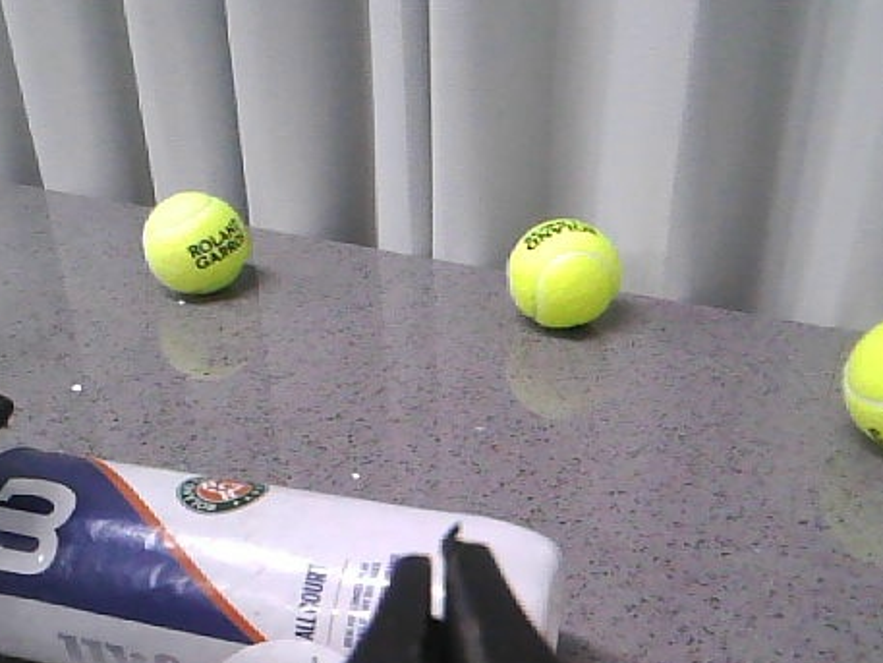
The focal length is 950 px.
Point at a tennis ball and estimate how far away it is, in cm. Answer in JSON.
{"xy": [563, 267], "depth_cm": 56.1}
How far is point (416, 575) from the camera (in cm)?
10.5
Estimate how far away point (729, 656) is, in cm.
35.5
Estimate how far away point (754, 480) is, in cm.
45.2
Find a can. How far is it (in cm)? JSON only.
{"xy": [228, 590], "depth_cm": 29.2}
